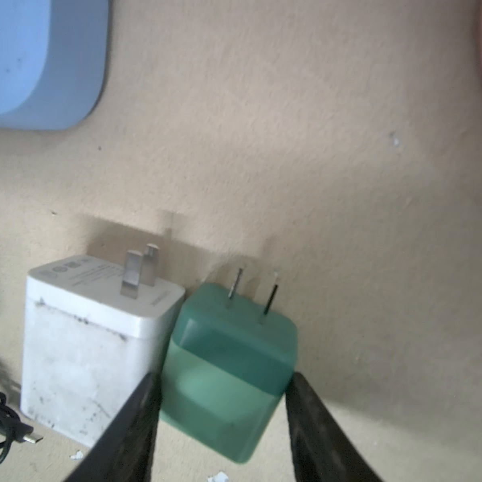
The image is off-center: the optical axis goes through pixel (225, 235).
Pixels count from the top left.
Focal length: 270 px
Query: If the gripper's fingertips are the origin and the axes are the camera's (x forward, y left, z up), what are the white charger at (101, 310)'s coordinates in millimeters?
Result: (-4, 40, 28)
Query: Tell me the x, y, z offset in millimeters from the gripper's fingertips to the green adapter, along camera axes x forward, y left, z up.
Result: (-8, -3, 13)
